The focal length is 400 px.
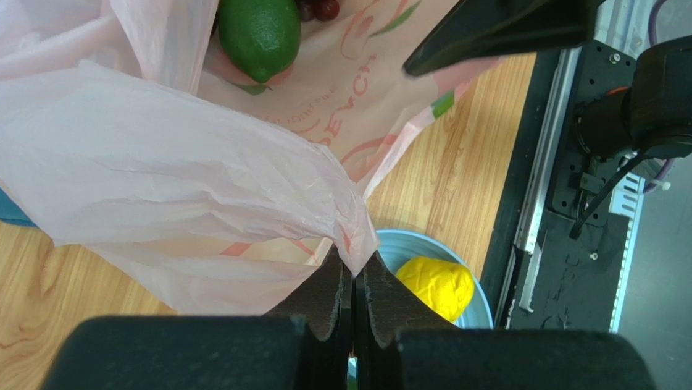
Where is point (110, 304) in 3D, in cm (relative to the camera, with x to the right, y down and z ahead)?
(-18.8, 8.7, 32.3)

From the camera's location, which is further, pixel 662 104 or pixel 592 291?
pixel 592 291

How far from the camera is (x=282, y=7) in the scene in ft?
1.050

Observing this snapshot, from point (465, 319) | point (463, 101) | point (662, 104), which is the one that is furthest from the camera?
point (463, 101)

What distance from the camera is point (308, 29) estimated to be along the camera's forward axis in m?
0.363

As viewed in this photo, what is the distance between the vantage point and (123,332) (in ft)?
0.109

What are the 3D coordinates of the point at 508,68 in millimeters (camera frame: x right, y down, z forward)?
(172, -134, 416)

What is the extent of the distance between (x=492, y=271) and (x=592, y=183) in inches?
5.54

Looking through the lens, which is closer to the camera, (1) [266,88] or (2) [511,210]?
(1) [266,88]

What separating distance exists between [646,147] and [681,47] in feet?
0.262

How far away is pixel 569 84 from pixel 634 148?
106 millimetres

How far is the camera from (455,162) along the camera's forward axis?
395 mm

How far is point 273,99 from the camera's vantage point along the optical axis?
1.155 ft

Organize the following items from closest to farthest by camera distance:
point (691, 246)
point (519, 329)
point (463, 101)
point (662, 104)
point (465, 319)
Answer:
point (519, 329)
point (662, 104)
point (465, 319)
point (463, 101)
point (691, 246)

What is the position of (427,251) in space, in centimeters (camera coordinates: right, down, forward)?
(7.3, 5.1, 35.9)

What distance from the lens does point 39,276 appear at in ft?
1.033

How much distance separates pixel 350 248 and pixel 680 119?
31.6cm

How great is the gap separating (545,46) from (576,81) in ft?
1.010

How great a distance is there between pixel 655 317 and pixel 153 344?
21.31 inches

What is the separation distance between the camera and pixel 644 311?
1.382 ft

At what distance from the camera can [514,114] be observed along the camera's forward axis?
413 mm

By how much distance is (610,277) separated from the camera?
41.3 cm

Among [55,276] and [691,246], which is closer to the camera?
[55,276]
